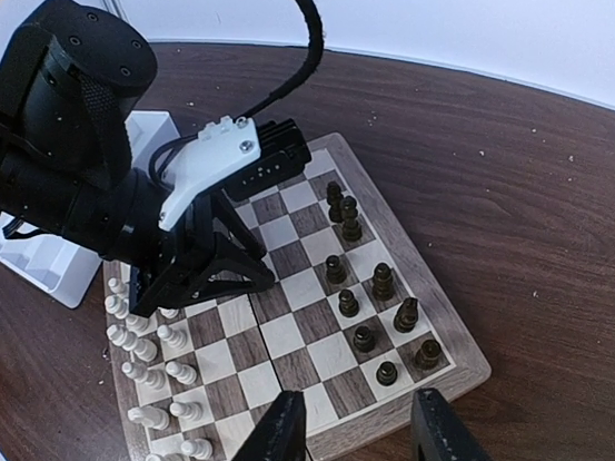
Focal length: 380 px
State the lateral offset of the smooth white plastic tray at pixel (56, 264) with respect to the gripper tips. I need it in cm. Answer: Left 36 centimeters.
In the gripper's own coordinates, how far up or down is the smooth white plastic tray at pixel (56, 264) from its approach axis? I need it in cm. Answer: Down 12 centimeters.
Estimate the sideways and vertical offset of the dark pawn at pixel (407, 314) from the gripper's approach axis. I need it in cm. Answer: Right 3 centimeters; down 8 centimeters.
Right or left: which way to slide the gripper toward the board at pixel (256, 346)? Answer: Left.
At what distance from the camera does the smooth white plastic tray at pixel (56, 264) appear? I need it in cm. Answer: 35 centimeters.
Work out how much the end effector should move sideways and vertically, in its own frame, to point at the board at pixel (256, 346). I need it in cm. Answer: Left 8 centimeters; down 12 centimeters.
